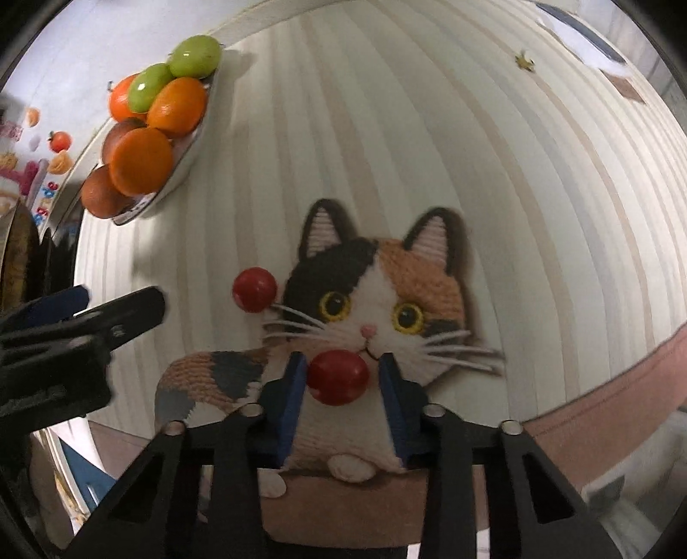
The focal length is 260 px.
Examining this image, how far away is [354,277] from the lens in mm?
139

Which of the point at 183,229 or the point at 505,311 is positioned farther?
the point at 183,229

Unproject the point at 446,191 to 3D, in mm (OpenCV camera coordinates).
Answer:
(58, -56, 131)

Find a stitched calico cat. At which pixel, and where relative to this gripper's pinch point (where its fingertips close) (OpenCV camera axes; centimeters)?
(378, 310), offset (1.8, -2.8, 0.4)

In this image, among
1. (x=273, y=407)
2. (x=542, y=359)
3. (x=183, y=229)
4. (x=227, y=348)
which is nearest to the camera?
(x=273, y=407)

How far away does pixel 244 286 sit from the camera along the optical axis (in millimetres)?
133

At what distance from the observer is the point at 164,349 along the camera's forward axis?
17.2 centimetres

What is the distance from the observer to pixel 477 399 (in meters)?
0.11

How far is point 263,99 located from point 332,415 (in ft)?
0.81

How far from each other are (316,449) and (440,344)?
90 mm

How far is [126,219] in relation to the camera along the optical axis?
17.2 cm

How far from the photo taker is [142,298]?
92 millimetres

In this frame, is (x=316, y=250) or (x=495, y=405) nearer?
(x=495, y=405)

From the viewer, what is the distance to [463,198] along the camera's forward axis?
0.419 ft

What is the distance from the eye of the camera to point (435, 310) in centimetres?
12.6

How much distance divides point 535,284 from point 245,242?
0.566ft

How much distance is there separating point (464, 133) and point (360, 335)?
138 mm

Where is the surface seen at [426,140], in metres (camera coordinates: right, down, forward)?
(0.052, -0.093, 0.137)
